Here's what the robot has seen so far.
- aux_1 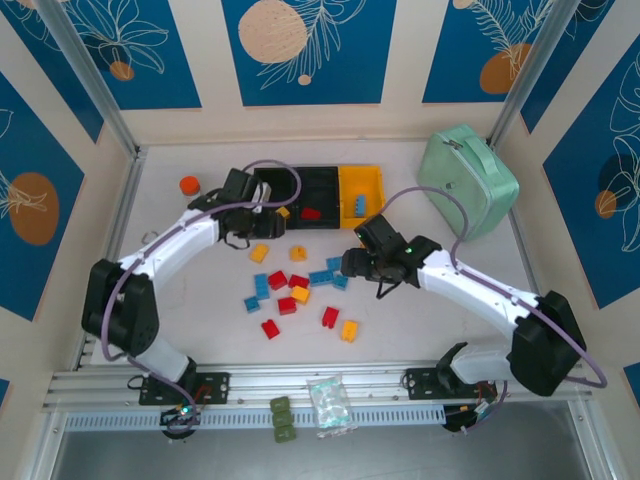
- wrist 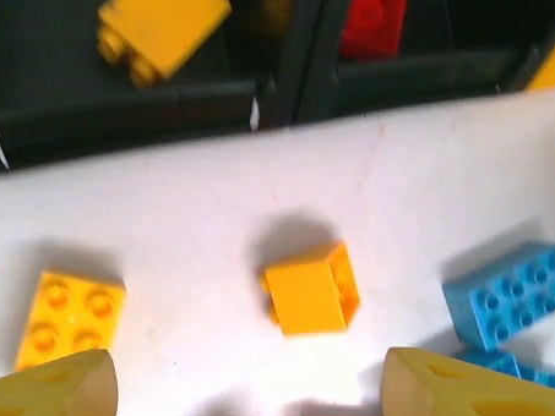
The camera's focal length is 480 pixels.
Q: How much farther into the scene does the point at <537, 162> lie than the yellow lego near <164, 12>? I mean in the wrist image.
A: roughly 108 mm
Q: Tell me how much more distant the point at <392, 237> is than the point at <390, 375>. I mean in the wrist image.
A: roughly 154 mm
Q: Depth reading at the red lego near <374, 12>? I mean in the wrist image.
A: roughly 211 mm
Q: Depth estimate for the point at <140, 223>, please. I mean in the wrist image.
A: roughly 201 mm
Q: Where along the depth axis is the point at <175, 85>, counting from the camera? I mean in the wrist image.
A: roughly 162 mm
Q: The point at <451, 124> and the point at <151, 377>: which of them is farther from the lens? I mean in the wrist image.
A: the point at <451, 124>
